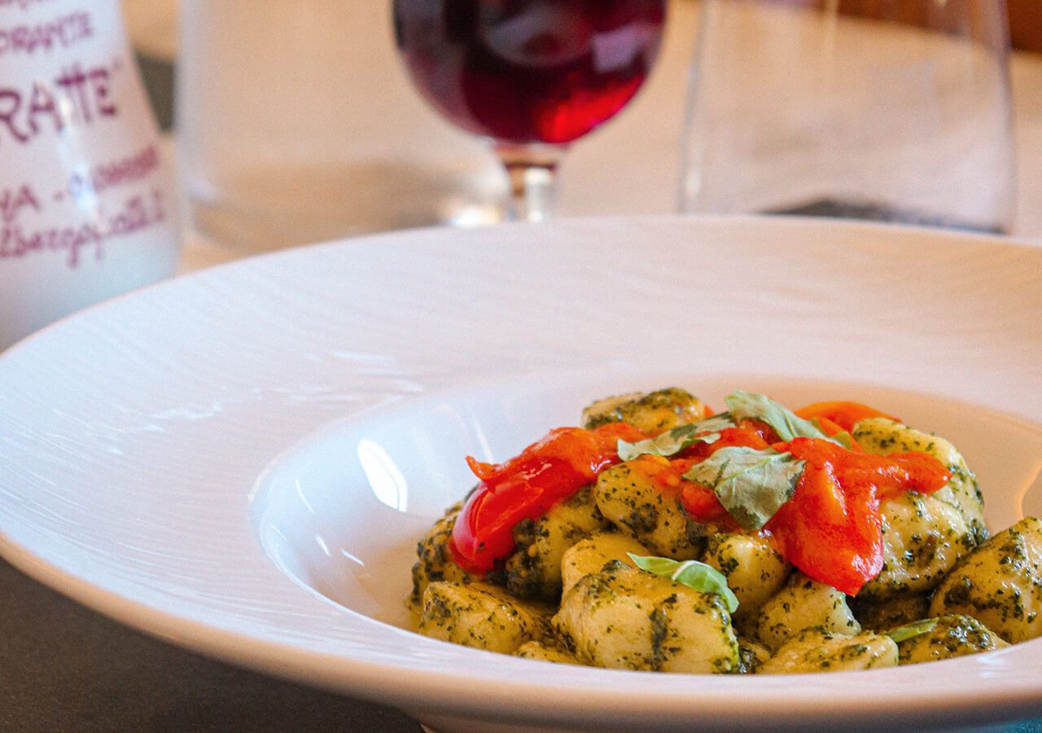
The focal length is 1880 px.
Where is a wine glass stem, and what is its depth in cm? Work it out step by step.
Location: (531, 182)
Opposite edges: (527, 149), (536, 220)
Apparent size = sqrt((536 - 527)^2 + (220 - 149)^2) = 72 px
Physical size: about 2.2 cm
Distance from the camera = focal length * physical size / apparent size = 1880 * 2.2 / 72 = 57.4 cm
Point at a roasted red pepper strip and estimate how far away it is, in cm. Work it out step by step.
Location: (531, 489)
Opposite edges: (451, 550), (622, 423)
Apparent size = sqrt((622 - 451)^2 + (550 - 423)^2) = 213 px
Physical size: about 4.5 cm
Distance from the camera = focal length * physical size / apparent size = 1880 * 4.5 / 213 = 39.7 cm
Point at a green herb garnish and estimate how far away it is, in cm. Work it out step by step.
Location: (749, 482)
Opposite edges: (684, 475), (795, 487)
Apparent size = sqrt((795 - 684)^2 + (487 - 475)^2) = 112 px
Physical size: about 2.2 cm
Distance from the camera = focal length * physical size / apparent size = 1880 * 2.2 / 112 = 36.9 cm
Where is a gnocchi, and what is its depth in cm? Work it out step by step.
Location: (732, 543)
Opposite edges: (419, 543), (1039, 543)
Apparent size = 1039 - 419 = 620 px
Physical size: about 12.4 cm
Distance from the camera = focal length * physical size / apparent size = 1880 * 12.4 / 620 = 37.6 cm
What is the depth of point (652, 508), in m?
0.374
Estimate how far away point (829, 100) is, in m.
0.649
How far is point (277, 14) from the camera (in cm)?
62.9
